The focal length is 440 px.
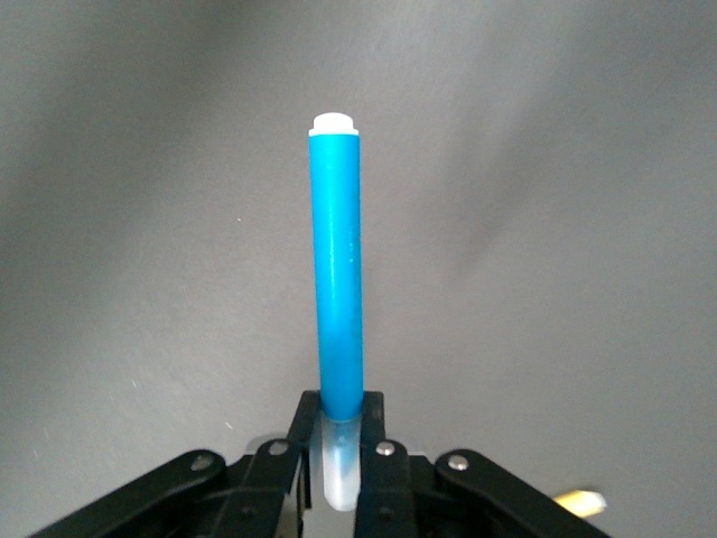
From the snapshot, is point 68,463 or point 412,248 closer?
point 412,248

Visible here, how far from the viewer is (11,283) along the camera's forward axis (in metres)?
0.333

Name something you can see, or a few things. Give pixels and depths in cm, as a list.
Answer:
- marker [337, 281]: 13.4 cm

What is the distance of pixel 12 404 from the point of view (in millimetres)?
350

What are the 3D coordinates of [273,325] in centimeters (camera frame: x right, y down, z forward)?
(-6.8, 4.3, 33.7)

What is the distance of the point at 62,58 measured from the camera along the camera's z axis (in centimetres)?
30.4

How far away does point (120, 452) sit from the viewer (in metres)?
0.357

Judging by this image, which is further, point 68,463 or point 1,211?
point 68,463

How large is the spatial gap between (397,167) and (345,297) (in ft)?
0.662

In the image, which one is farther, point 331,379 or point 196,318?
point 196,318

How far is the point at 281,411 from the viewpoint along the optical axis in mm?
350

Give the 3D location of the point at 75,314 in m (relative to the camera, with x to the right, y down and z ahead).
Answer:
(-0.224, 0.034, 0.337)

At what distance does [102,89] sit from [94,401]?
0.242 metres

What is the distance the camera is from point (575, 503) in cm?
35.0

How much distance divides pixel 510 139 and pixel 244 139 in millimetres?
192

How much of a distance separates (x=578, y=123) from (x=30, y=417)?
0.485 meters

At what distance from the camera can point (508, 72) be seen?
30.4 centimetres

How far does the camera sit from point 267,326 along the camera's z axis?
0.338 meters
